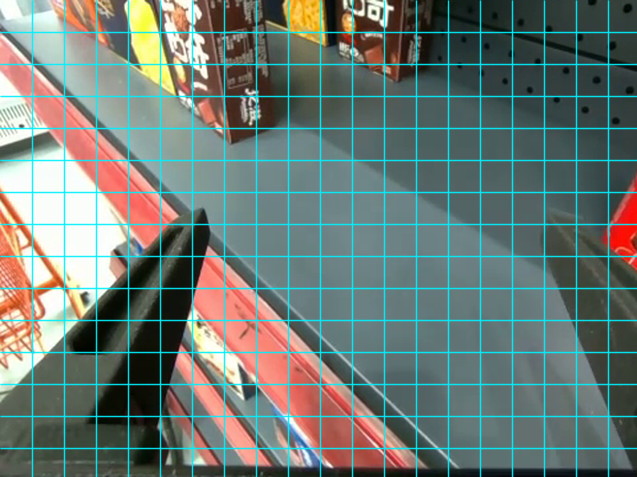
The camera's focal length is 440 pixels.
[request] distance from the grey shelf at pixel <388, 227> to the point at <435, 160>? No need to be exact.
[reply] approx. 9 cm
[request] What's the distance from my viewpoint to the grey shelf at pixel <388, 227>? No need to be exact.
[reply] approx. 29 cm
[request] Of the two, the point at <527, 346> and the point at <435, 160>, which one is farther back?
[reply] the point at <435, 160>
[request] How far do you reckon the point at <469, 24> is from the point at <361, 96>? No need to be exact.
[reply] approx. 12 cm
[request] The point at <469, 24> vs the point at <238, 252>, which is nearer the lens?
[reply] the point at <238, 252>
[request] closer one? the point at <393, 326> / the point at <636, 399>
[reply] the point at <636, 399>
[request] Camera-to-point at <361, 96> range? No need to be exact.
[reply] approx. 42 cm
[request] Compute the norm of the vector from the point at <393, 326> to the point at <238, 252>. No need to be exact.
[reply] approx. 11 cm
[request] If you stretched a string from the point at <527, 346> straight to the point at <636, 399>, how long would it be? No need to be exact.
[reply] approx. 14 cm
